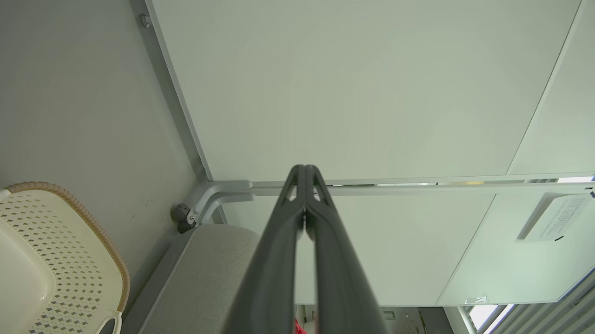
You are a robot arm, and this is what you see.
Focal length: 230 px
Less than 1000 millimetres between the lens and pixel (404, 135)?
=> yes
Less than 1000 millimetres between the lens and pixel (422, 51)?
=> yes
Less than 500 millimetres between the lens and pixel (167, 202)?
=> no
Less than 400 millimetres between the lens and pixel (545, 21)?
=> no
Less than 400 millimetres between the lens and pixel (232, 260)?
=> no
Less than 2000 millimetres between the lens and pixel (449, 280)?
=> yes
